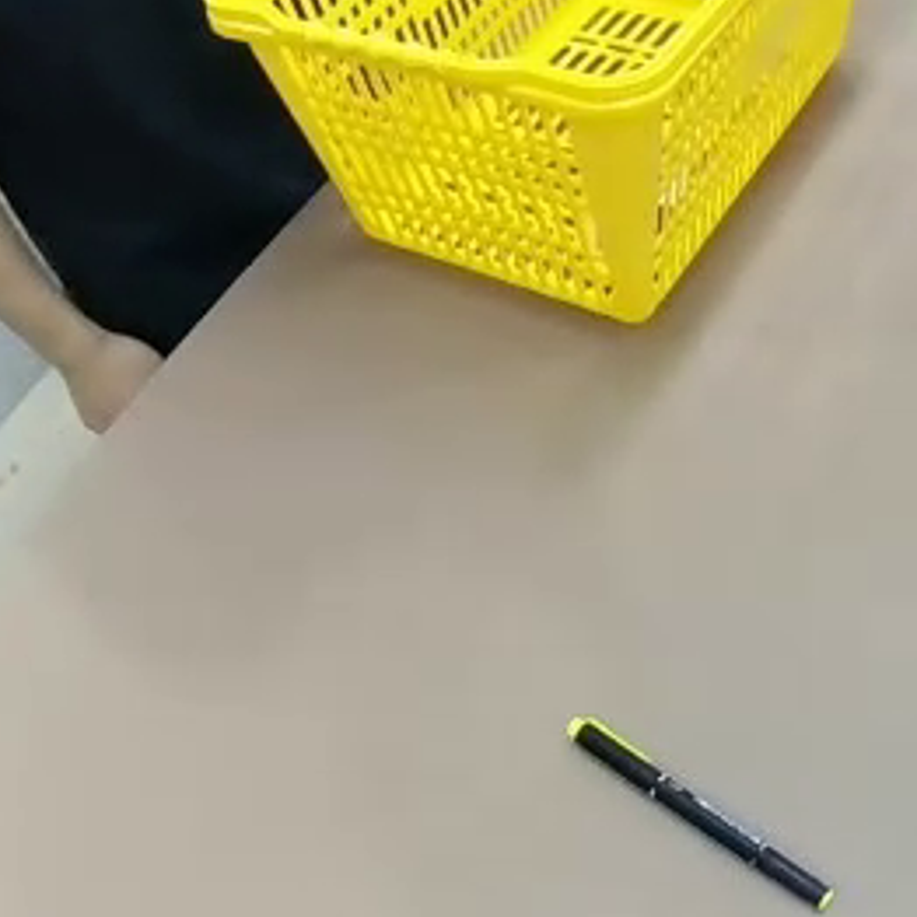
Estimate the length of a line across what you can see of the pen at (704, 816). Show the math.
True size ~ 13.3 cm
Edges: (572, 722), (828, 905)
Size in the image = sqrt((828 - 572)**2 + (905 - 722)**2) = 315 px
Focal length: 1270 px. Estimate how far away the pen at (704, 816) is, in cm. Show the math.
Depth = focal length * true size / size in the image = 1270 * 13.3 / 315 = 53.6 cm
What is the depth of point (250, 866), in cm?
52.4
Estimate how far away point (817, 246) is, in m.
0.689
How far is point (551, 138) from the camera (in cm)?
53.7
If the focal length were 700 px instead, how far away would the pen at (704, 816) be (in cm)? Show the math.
Depth = focal length * true size / size in the image = 700 * 13.3 / 315 = 29.6 cm
